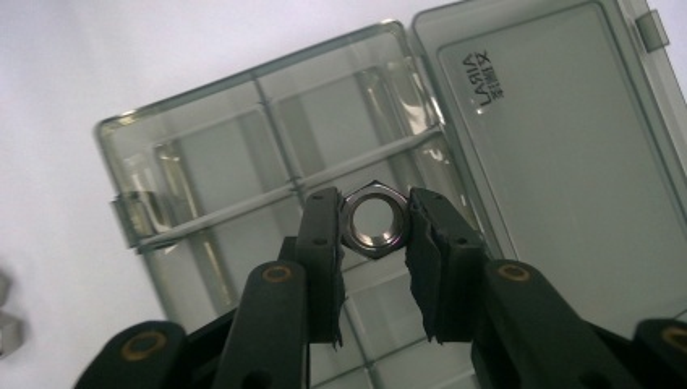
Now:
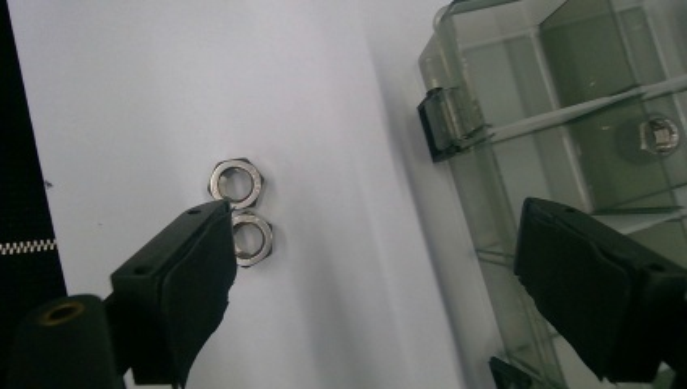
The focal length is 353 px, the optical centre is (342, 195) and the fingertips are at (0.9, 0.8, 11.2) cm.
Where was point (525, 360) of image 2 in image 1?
out of view
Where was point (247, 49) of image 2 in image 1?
out of view
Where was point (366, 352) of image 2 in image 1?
out of view
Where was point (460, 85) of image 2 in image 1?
[133, 194]
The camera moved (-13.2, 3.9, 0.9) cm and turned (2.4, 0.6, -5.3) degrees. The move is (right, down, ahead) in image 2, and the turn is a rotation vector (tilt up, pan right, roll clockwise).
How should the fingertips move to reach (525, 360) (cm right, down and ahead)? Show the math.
Match in image 1: out of view, so can't triangulate
Depth by eye ≈ 13.7 cm
Right of the camera = (x - centre x) × depth / focal length = (525 - 342) × 13.7 / 353 = 7.1 cm
Down from the camera = (y - centre y) × depth / focal length = (360 - 195) × 13.7 / 353 = 6.4 cm
Offset = (right, down, depth) - fingertips = (7.1, 6.4, 13.7) - (0.9, 0.8, 11.2) = (6.2, 5.6, 2.5) cm
Between the fingers? no
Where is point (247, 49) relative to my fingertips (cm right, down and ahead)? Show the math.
Match in image 1: out of view, so can't triangulate
Depth by eye ≈ 16.0 cm
Right of the camera = (x - centre x) × depth / focal length = (247 - 342) × 16.0 / 353 = -4.3 cm
Down from the camera = (y - centre y) × depth / focal length = (49 - 195) × 16.0 / 353 = -6.6 cm
Offset = (right, down, depth) - fingertips = (-4.3, -6.6, 16.0) - (0.9, 0.8, 11.2) = (-5.2, -7.4, 4.8) cm
Between the fingers? no
